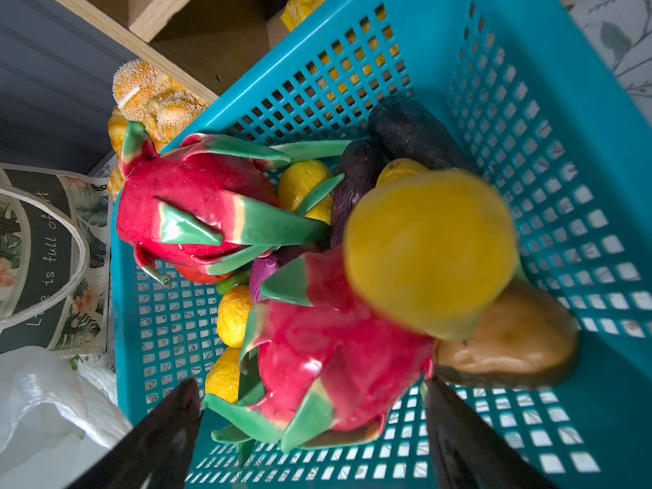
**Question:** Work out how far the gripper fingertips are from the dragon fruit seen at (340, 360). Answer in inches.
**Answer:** 1.4 in away.

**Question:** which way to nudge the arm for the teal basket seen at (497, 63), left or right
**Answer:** Right!

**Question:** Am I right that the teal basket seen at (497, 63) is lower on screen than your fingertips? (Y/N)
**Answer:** N.

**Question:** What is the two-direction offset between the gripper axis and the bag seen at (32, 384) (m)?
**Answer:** It's 0.203 m to the left and 0.092 m down in the gripper's frame.

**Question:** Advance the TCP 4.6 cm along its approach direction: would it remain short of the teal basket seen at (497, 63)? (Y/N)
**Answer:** Y

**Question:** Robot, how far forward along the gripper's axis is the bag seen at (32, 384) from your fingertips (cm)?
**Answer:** 7.4 cm.

